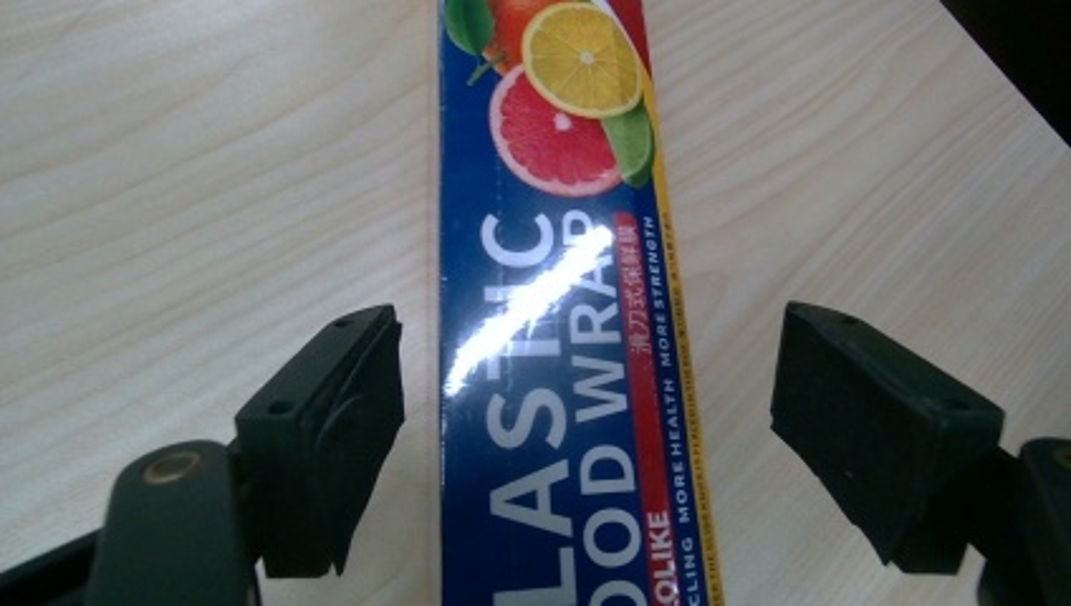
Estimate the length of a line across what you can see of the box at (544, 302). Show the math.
True span: about 4.5 cm
Edge pixels: (440, 302), (680, 302)
Apparent span = 680 - 440 = 240 px
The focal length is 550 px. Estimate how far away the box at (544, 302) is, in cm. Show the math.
Distance = focal length * true span / apparent span = 550 * 4.5 / 240 = 10.3 cm
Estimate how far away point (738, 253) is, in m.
0.180
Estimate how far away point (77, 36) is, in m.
0.149
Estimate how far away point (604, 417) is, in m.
0.096
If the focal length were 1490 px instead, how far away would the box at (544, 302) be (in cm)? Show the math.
Distance = focal length * true span / apparent span = 1490 * 4.5 / 240 = 27.9 cm
